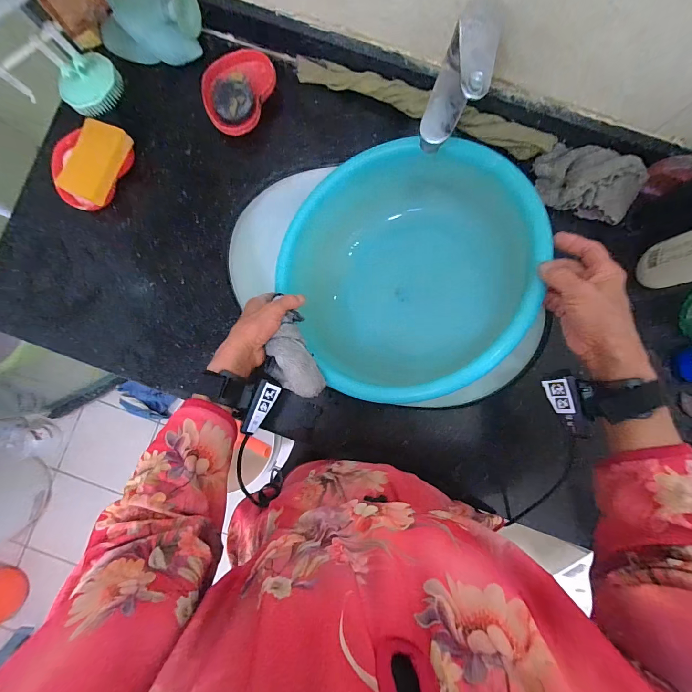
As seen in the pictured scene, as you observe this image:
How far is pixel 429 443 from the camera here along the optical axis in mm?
466

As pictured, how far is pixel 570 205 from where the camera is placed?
1.537ft

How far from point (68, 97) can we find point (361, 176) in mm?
426

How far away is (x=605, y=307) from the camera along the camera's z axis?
311mm

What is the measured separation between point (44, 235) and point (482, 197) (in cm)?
65.7

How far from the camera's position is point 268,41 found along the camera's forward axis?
0.491 meters

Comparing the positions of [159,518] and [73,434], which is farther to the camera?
[73,434]

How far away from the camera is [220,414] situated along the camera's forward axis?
1.158 ft

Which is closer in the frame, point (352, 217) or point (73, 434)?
point (352, 217)

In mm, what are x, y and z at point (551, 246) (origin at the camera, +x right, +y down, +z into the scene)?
(234, -113, 367)

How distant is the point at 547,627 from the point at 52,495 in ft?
6.436

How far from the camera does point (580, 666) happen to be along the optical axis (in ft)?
0.595

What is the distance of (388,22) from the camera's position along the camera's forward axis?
1.412 ft

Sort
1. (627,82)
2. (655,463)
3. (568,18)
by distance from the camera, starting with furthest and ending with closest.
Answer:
(627,82) > (568,18) > (655,463)

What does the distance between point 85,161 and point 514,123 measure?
61.3 centimetres

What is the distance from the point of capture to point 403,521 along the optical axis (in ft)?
0.938

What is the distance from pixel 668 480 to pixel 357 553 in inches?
10.70

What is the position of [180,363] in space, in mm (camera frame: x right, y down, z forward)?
(-250, 27, 487)

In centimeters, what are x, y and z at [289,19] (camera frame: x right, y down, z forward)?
(-8.1, -46.6, 46.0)

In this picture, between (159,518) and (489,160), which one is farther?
(489,160)

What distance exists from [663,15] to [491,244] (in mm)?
253

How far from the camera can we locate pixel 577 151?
46.6 cm

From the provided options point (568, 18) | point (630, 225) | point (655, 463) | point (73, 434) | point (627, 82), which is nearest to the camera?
point (655, 463)
